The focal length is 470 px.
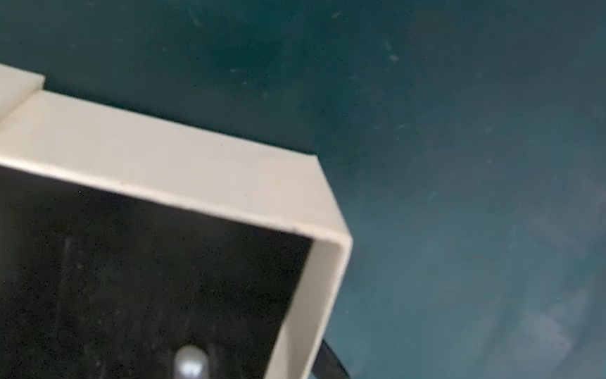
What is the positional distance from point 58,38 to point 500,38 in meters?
0.097

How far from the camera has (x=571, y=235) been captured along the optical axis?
13.8 centimetres

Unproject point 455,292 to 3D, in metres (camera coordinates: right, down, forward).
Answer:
(0.036, 0.023, 0.141)

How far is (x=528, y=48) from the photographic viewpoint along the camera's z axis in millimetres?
115

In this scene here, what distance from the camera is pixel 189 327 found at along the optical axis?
0.109 metres

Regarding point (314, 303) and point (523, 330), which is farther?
point (523, 330)

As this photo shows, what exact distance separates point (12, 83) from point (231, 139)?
2.01 inches

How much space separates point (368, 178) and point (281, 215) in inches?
1.54

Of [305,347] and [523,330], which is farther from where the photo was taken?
[523,330]

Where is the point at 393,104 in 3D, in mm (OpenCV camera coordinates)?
(19, -19, 116)

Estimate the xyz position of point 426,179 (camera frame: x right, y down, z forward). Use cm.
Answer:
(2.7, -0.3, 12.6)

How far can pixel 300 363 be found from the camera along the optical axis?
0.332 feet

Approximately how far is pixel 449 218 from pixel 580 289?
0.127 feet

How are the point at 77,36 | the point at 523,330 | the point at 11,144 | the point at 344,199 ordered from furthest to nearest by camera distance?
the point at 523,330
the point at 344,199
the point at 77,36
the point at 11,144

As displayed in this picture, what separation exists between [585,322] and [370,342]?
0.053 meters

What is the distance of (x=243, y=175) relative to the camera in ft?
0.319

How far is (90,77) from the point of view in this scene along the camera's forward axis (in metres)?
0.100

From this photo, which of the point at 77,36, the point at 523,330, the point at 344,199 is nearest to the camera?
the point at 77,36

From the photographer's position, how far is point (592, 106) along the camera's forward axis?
0.123 metres

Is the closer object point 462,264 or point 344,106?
point 344,106

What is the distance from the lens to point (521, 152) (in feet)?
0.414

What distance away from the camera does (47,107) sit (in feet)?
0.295

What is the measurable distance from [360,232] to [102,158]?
70 millimetres
